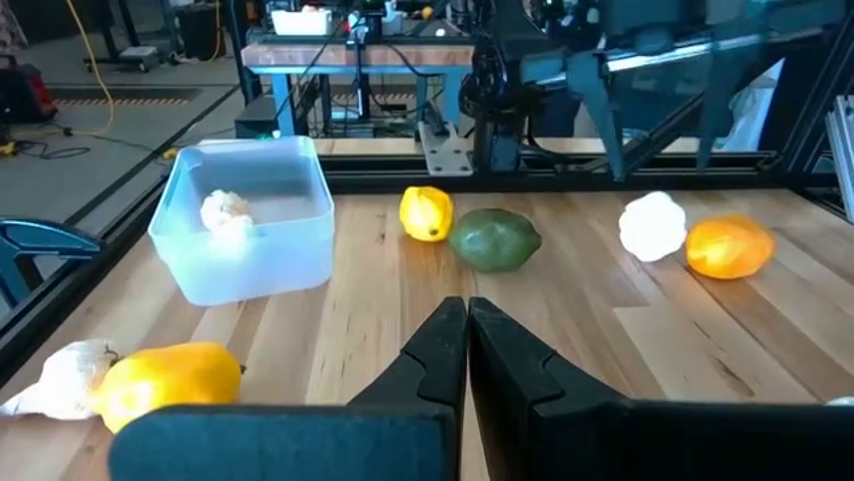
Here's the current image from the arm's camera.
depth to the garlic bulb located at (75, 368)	22.6 cm
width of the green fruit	6.2 cm
